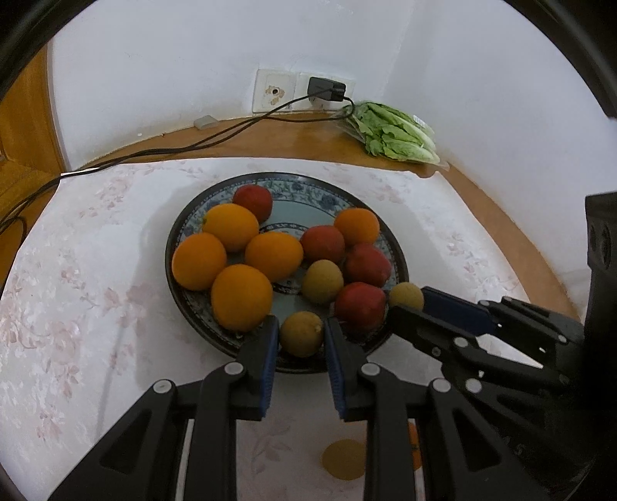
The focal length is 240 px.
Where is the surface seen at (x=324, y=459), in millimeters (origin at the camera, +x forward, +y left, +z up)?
(91, -13, -101)

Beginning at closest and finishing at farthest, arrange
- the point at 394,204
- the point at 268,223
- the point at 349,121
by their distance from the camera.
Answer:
1. the point at 268,223
2. the point at 394,204
3. the point at 349,121

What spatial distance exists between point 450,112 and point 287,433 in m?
0.688

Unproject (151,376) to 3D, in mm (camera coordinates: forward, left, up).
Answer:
(104, 83, -64)

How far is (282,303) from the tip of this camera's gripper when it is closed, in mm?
20

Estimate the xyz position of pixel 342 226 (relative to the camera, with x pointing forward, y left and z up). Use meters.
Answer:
(0.167, -0.032, 0.027)

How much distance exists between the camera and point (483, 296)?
0.631ft

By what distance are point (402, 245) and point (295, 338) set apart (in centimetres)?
15.8

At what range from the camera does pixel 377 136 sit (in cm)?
35.5

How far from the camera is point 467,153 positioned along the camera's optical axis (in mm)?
436

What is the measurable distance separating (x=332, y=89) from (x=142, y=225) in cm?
38.2

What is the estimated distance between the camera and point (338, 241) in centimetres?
15.3

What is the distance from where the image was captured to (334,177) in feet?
0.881

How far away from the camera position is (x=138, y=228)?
0.541 ft

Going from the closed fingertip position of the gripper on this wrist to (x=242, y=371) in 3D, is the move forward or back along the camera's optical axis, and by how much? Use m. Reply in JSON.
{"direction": "back", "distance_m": 0.056}

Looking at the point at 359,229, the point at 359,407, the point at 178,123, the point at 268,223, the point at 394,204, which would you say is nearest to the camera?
the point at 359,407

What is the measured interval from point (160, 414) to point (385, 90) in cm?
76.2

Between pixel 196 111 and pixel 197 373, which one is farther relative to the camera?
pixel 196 111

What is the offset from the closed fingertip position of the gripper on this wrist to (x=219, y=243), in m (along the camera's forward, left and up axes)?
(0.001, 0.045, 0.046)

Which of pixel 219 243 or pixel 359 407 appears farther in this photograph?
pixel 219 243

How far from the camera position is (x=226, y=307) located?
11.1cm

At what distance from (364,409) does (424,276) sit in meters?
0.166

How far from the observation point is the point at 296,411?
0.111 m

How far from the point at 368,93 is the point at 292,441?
696mm

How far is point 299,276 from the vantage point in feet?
0.510

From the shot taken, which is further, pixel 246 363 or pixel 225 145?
pixel 225 145

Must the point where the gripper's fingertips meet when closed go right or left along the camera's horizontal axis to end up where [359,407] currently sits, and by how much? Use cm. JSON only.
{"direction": "right", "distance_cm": 2.0}
